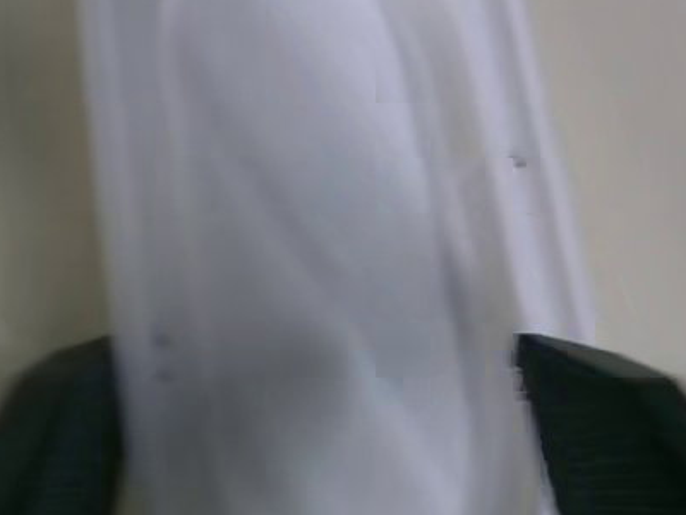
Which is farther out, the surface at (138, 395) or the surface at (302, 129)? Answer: The surface at (302, 129).
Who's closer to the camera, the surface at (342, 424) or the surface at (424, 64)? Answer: The surface at (342, 424).
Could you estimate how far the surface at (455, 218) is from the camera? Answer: About 13.7 cm.
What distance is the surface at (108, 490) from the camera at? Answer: About 7.8 cm.
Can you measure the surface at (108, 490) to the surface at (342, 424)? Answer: About 4.2 cm.
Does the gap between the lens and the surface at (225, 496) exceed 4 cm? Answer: Yes.
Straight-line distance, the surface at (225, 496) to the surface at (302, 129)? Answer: About 6.5 cm.
